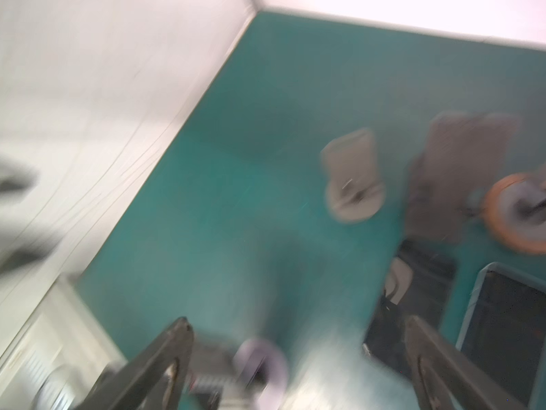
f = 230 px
The camera is separated from the spot at (x=496, y=110) by 0.305 metres.
The direct distance between the spot at (x=55, y=162) and the spot at (x=92, y=140) works out to 0.061 metres.
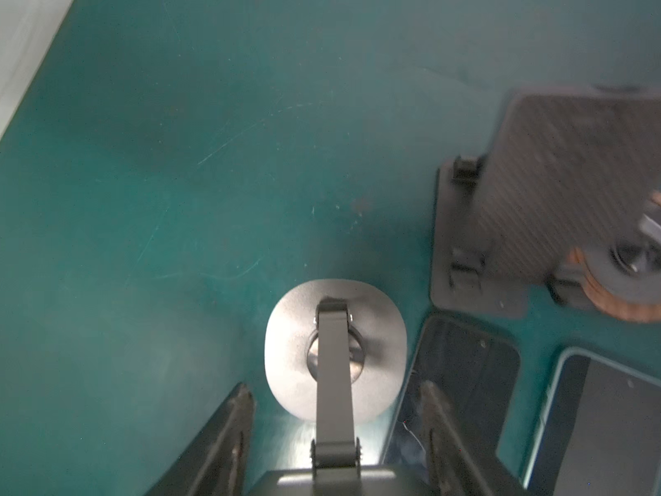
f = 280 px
The camera is separated from the spot at (x=487, y=405) by 0.206 metres.
The direct distance between the spot at (x=641, y=443) and the spot at (x=487, y=405) works out to 0.099 metres.
